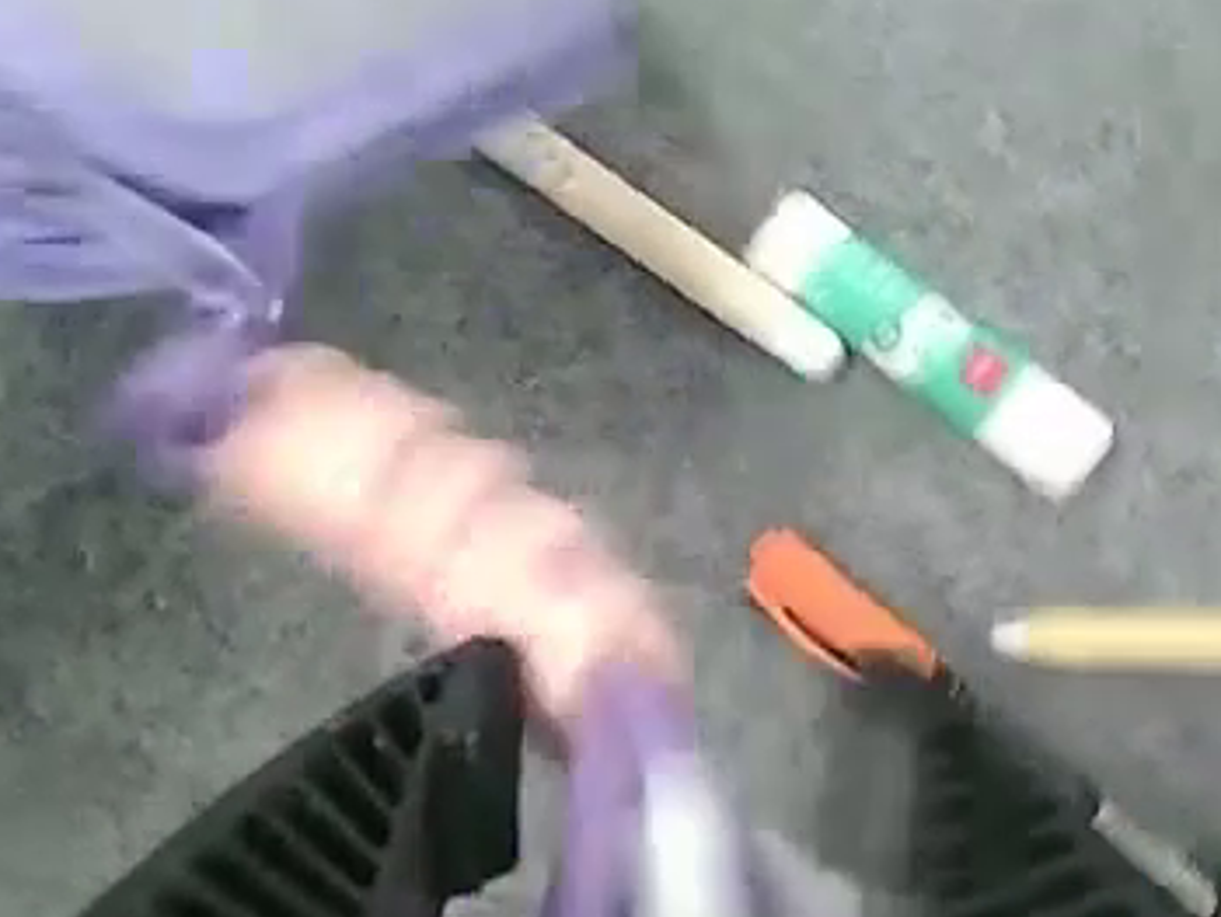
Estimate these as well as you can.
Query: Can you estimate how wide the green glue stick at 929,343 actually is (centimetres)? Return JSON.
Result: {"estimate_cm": 2.0}
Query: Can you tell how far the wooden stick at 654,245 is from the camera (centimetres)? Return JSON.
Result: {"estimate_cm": 32.8}
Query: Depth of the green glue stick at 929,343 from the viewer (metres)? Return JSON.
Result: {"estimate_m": 0.328}
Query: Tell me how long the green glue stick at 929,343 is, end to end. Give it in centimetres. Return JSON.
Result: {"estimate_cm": 8.5}
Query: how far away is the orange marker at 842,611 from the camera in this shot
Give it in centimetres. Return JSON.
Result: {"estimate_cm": 30.0}
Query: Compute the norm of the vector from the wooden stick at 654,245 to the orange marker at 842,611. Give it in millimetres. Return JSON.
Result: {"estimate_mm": 87}
